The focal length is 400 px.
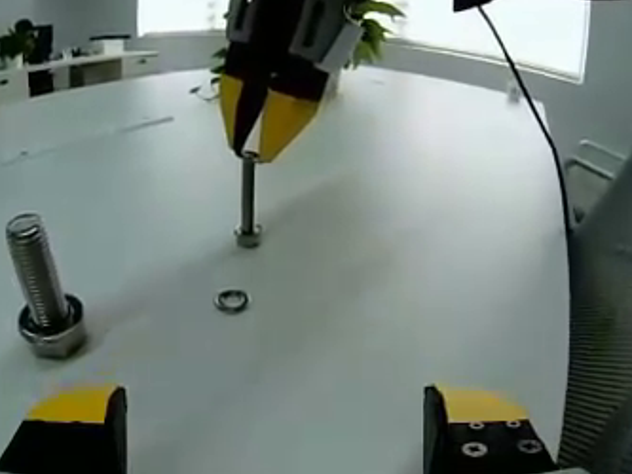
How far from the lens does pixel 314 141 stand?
530 mm

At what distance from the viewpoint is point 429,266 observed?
270mm

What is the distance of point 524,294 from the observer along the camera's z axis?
0.25 m

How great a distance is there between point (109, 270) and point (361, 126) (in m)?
0.50

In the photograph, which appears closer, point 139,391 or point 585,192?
point 139,391

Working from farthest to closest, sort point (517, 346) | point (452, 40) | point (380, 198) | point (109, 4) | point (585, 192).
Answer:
point (109, 4) → point (452, 40) → point (585, 192) → point (380, 198) → point (517, 346)

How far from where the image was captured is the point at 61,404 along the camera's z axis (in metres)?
0.09

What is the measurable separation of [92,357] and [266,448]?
0.309ft

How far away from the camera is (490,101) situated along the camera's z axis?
111.8 cm

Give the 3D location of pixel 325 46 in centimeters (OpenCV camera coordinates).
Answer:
(0.7, -9.9, 19.3)

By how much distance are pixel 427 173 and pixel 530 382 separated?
312 mm

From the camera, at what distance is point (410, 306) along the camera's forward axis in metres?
0.23

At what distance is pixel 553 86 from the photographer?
1.90m

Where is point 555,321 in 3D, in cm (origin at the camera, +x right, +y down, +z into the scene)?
(15.5, 5.5, 22.1)

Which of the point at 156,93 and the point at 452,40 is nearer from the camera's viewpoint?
the point at 156,93

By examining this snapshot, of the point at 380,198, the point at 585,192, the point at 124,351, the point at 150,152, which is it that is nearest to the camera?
the point at 124,351

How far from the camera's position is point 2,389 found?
13.1cm

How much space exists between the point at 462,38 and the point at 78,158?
240.0cm

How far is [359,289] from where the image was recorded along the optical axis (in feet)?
0.79

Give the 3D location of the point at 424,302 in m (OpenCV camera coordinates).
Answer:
(0.065, 0.039, 0.233)

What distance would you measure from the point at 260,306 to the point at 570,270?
0.26m

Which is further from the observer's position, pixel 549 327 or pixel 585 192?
pixel 585 192

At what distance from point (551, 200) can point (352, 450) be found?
40.9 centimetres
